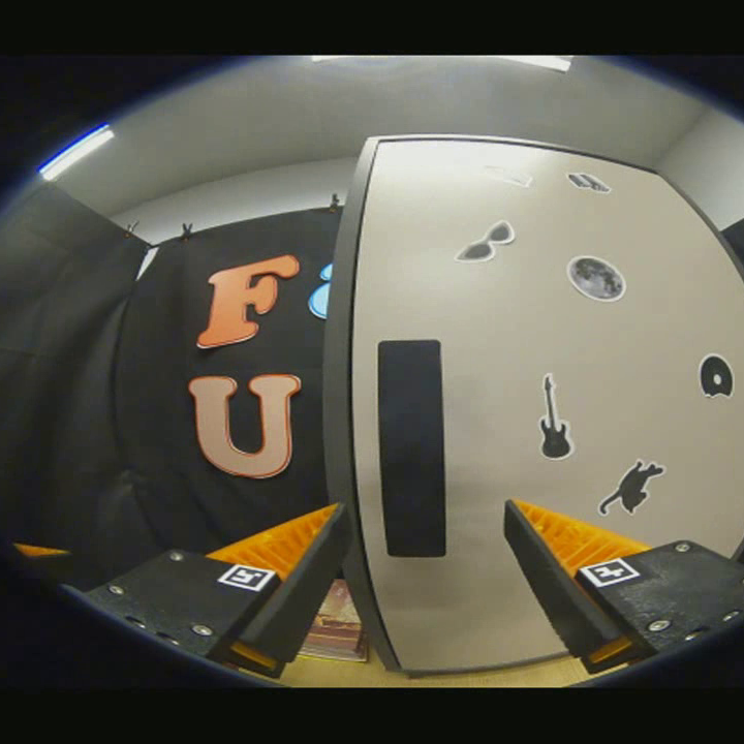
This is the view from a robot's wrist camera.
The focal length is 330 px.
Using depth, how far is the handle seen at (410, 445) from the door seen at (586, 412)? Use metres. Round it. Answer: Approximately 0.11 metres
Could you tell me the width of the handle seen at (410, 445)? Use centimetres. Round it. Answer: Approximately 3 centimetres
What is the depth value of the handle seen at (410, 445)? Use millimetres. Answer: Approximately 166 millimetres
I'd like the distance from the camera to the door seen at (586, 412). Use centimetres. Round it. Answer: Approximately 18 centimetres
